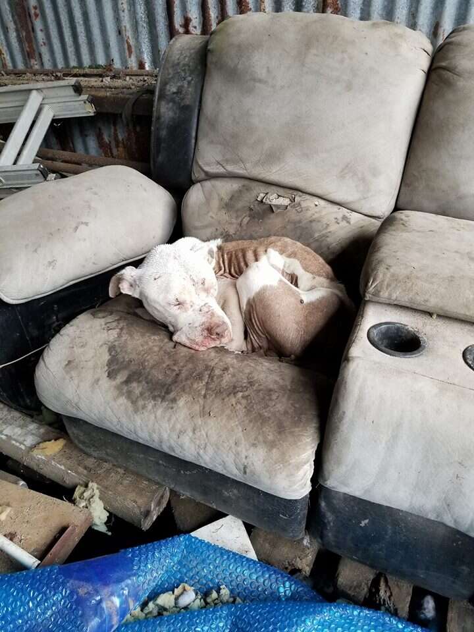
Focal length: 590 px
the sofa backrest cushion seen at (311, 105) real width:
0.55m
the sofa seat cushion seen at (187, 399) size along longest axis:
0.55m
